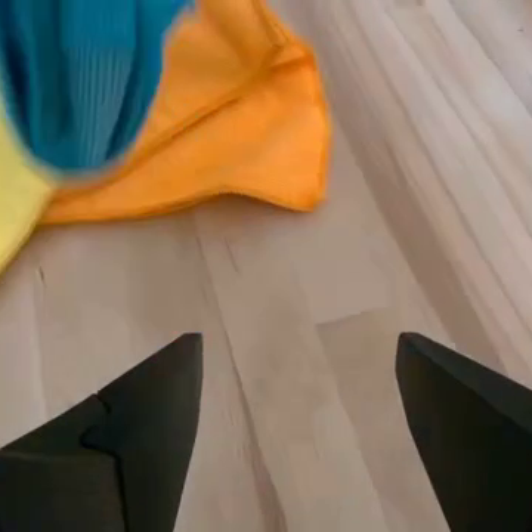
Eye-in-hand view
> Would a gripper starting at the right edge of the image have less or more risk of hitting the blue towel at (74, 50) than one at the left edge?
less
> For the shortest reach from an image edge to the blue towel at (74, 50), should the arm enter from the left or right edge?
left
